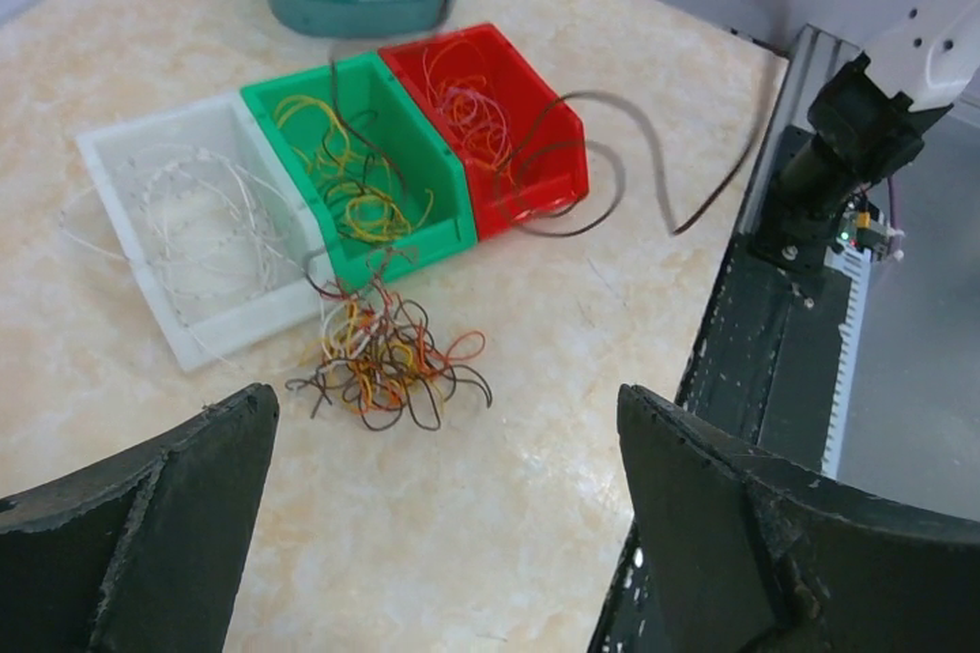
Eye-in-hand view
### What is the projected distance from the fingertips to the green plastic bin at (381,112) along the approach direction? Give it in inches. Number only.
14.8

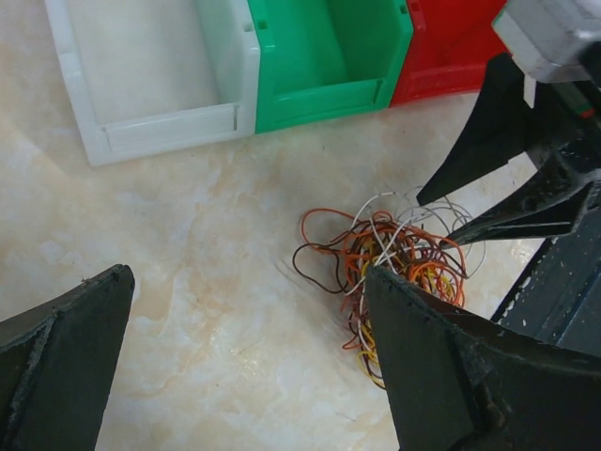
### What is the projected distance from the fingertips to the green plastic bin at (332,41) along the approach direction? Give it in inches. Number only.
10.9

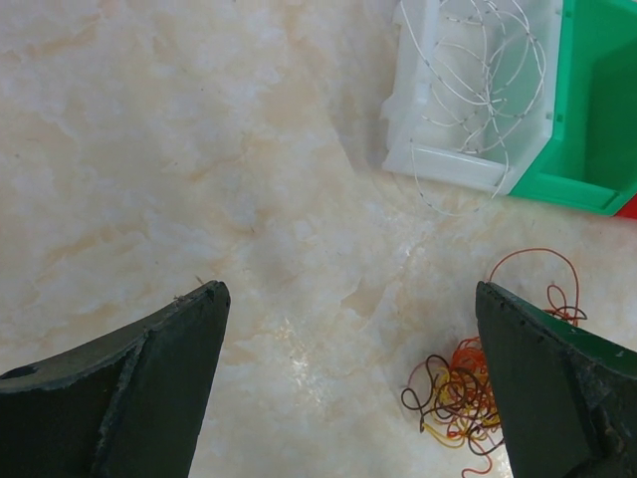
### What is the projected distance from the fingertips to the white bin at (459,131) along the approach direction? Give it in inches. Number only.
10.0

